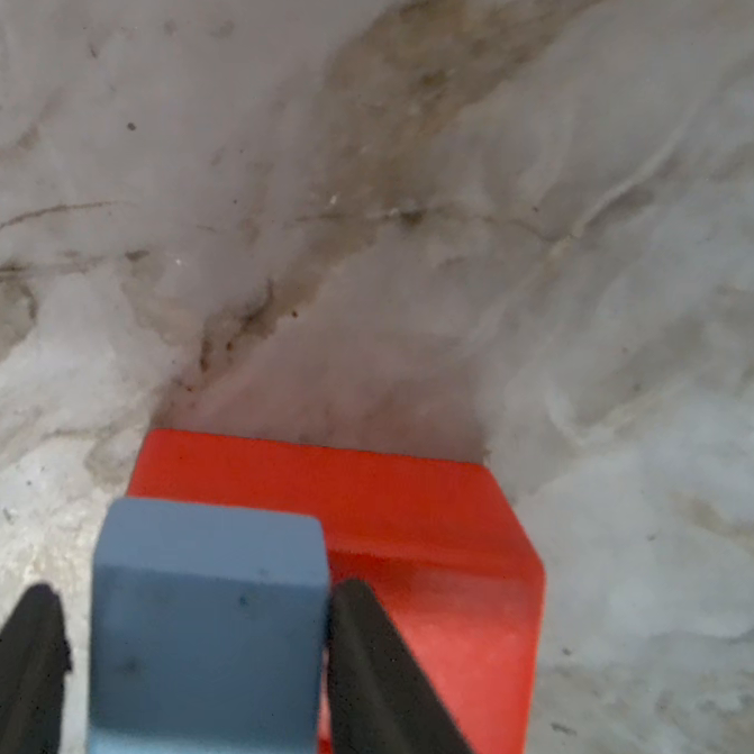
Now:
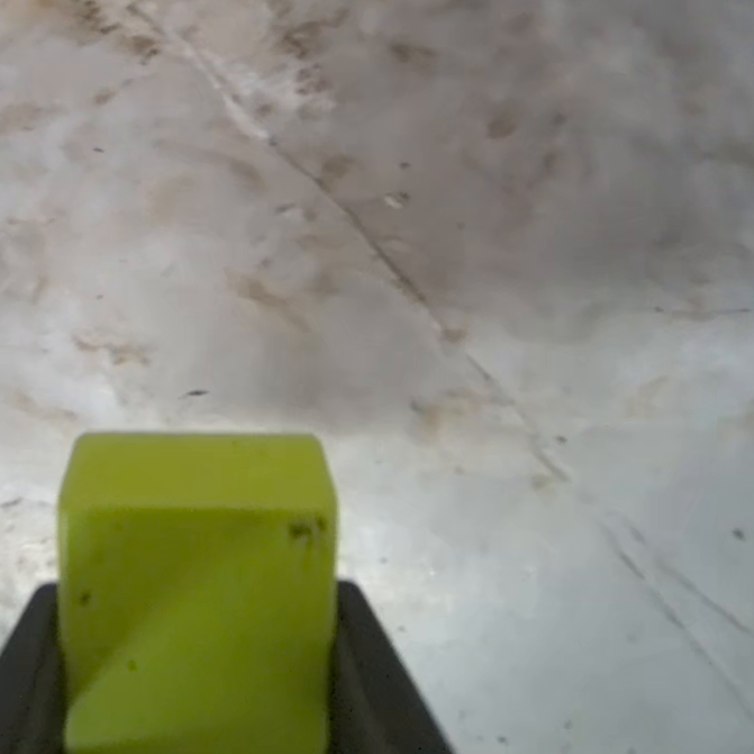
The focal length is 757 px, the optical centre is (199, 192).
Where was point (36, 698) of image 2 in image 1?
on the gripper
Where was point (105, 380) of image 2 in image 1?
out of view
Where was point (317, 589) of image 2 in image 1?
moved
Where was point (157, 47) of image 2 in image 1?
out of view
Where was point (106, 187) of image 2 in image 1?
out of view
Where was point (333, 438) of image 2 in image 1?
out of view
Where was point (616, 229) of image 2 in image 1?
out of view
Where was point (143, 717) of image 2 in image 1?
out of view
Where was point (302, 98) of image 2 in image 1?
out of view
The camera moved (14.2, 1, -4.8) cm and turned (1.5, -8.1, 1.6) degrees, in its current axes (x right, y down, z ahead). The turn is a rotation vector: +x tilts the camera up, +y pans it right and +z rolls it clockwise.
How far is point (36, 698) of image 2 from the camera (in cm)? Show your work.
Match in image 1: it moves with the camera, so can't triangulate
Depth ≈ 7.4 cm
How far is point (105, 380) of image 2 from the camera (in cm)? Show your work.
Match in image 1: out of view, so can't triangulate
Depth ≈ 15.7 cm
